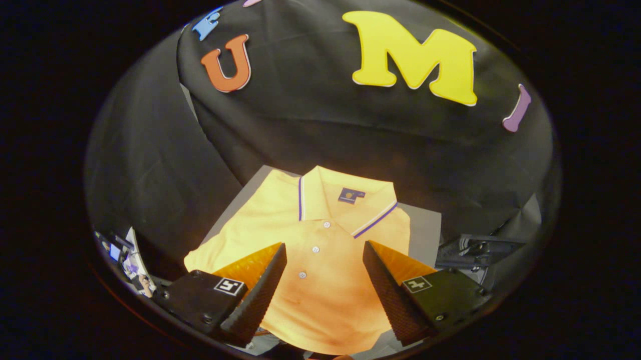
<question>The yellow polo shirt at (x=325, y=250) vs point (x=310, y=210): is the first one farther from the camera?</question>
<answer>No.</answer>
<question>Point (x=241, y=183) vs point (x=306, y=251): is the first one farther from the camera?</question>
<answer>Yes.</answer>
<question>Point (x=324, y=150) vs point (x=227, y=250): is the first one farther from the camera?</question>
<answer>Yes.</answer>
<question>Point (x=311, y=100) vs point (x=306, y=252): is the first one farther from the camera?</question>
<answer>Yes.</answer>
